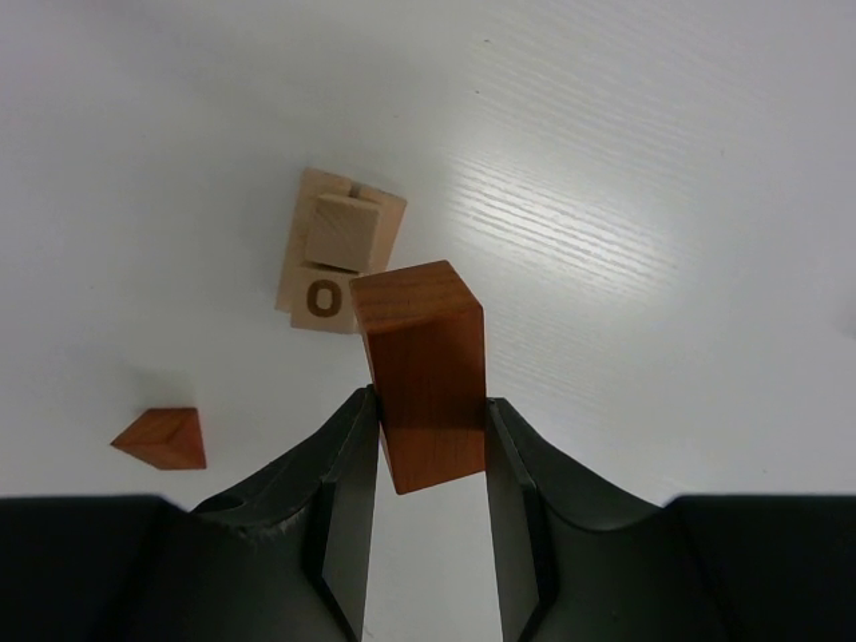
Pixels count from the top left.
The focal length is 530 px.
1. Width across the smooth reddish rectangular wooden bar at pixel (x=417, y=345), please. Give it in cm. Leave out the unit.
2.9
2. Camera distance of the smooth reddish rectangular wooden bar at pixel (x=417, y=345) (cm)? Leave out the unit.
13.1
3. The smooth reddish rectangular wooden bar at pixel (x=417, y=345), length end to end (cm)? Leave out the unit.
6.4
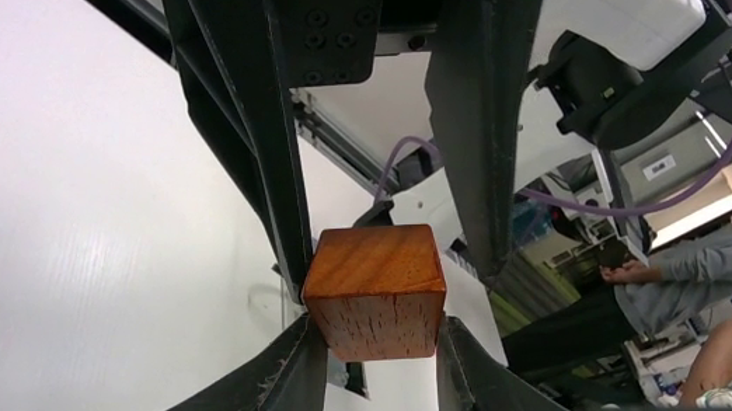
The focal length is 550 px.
4. Width across the block at pixel (x=375, y=292), please. Give it in cm. Leave out the unit.
3.1
5. Camera distance of the block at pixel (x=375, y=292) (cm)? Leave out the unit.
12.1
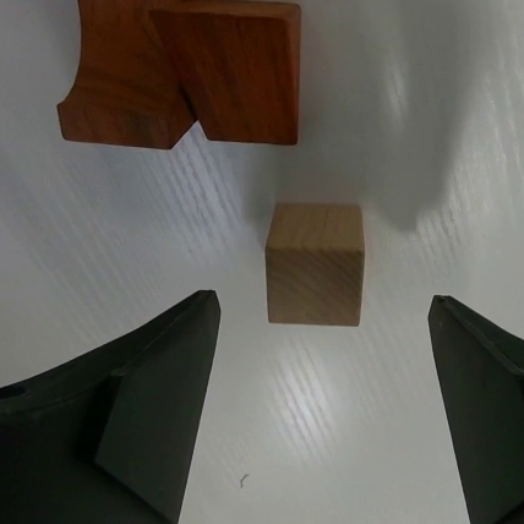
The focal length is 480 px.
6. Width across the pale tan cube at pixel (x=316, y=263), please. Give it in cm. Leave out the unit.
2.9
7. Camera distance of the reddish-orange bar at pixel (x=240, y=71) (cm)? Leave out the unit.
11.7
